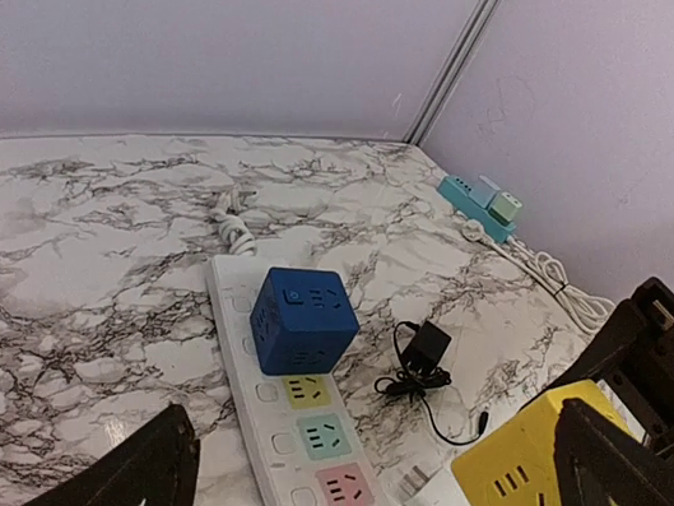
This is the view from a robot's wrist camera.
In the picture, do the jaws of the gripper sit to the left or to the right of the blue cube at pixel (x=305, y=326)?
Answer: right
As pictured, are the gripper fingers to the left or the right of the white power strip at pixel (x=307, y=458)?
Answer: right
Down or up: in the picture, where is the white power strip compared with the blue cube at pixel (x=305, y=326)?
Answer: down
